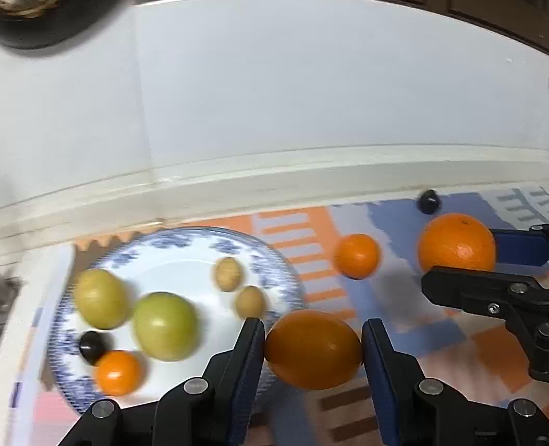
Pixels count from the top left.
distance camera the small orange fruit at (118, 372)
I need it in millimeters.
About 174mm

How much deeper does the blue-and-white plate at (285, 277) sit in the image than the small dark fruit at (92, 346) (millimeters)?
About 68mm

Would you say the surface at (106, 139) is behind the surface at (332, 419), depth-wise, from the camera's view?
Yep

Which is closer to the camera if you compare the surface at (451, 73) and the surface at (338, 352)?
The surface at (338, 352)

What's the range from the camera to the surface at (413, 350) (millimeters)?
About 206mm

